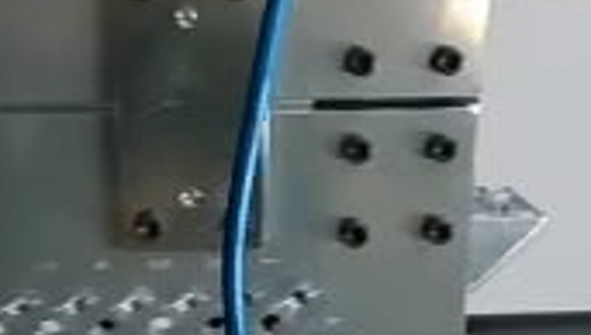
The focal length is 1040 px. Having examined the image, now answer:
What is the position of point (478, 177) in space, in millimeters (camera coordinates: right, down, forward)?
(74, 4, 424)

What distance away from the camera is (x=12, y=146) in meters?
0.350

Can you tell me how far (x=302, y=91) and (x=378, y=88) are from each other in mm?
26

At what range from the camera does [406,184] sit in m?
0.367

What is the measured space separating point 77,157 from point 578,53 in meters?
0.191

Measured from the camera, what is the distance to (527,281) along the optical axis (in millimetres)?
430

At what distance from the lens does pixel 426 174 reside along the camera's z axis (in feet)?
1.205

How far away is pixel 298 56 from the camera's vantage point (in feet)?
1.165

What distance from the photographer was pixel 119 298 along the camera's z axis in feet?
1.199

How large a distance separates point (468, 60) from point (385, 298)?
0.088 m

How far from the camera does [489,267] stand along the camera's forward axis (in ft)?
1.290

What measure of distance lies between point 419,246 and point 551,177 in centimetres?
8.0

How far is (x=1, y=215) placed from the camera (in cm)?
35.5

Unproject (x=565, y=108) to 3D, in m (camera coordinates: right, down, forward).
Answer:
(0.105, -0.022, 0.413)

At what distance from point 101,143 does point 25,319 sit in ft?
0.227

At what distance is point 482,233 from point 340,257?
59 millimetres

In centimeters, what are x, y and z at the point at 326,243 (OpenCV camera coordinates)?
(1.1, 2.7, 36.8)

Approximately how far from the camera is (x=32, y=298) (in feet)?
1.196
